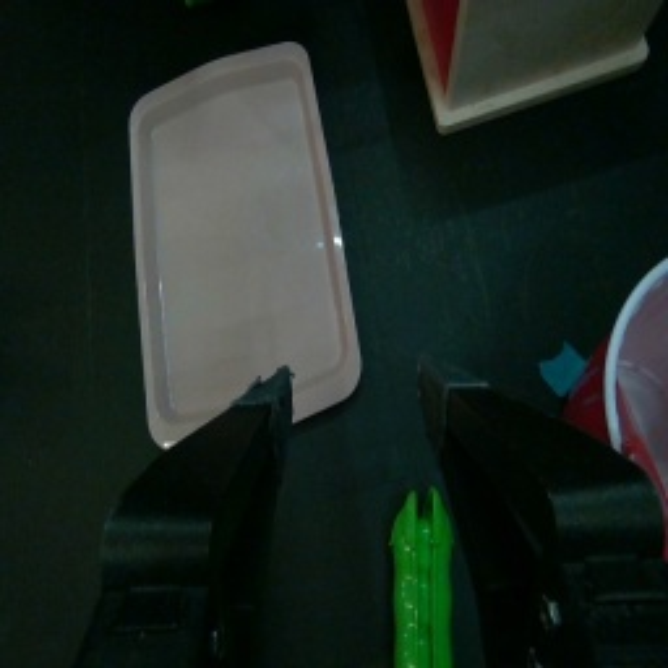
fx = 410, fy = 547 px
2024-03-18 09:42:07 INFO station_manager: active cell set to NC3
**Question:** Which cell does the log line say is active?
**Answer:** The log line says the active cell is NC3.

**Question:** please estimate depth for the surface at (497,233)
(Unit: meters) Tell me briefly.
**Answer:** Depth: 0.268 metres.

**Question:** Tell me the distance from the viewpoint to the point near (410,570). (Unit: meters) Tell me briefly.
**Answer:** 0.214 metres from the camera.

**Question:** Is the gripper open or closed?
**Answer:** The gripper is open, with a gap between its two fingers.

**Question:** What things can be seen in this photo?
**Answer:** There is a pale pinkish tray, a bright green plastic object, part of a red cup-like container with a white rim, a wooden object with a red part, a small blue piece, and the black gripper fingers.

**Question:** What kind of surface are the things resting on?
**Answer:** A dark, flat surface

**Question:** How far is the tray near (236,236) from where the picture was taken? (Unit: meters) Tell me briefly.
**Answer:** Depth: 0.286 metres.

